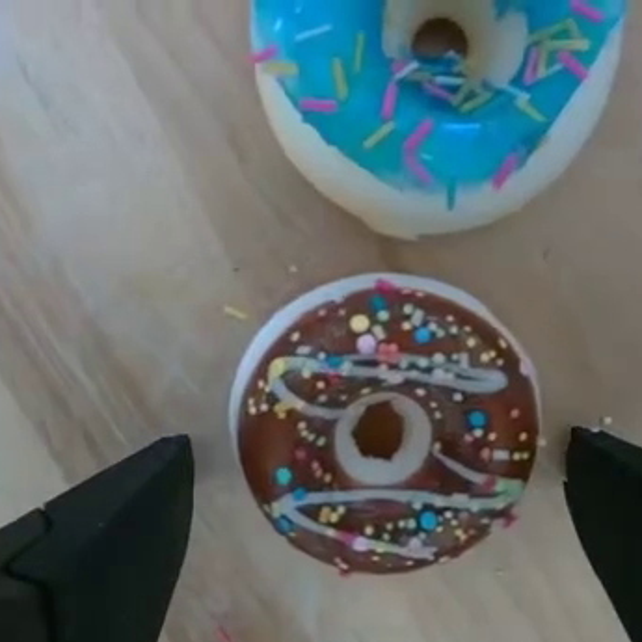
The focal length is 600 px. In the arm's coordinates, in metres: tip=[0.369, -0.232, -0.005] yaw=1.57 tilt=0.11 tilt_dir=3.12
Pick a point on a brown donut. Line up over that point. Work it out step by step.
Brown donut: at (382, 423)
Going straight down, the gripper lands at: (375, 445)
Gap right in the picture ≈ 0.000 m
Gap up in the picture ≈ 0.009 m
Picture right, in the arm's axes = (cos(yaw), sin(yaw)) = (cos(1.57), sin(1.57)) = (0.001, 1.000)
Picture up, in the arm's axes = (-sin(yaw), cos(yaw)) = (-1.000, 0.001)
Move = gap right × picture right + gap up × picture up = 0.000 × (0.001, 1.000) + 0.009 × (-1.000, 0.001) = (-0.009, 0.000) m
Target = tip + move = (0.369, -0.232) + (-0.009, 0.000) = (0.360, -0.232) m
Length of the move = √((-0.009)² + 0.000²) = 0.009 m
Lined up before moving (within 0.02 m)? 0.009 < 0.02, so yes
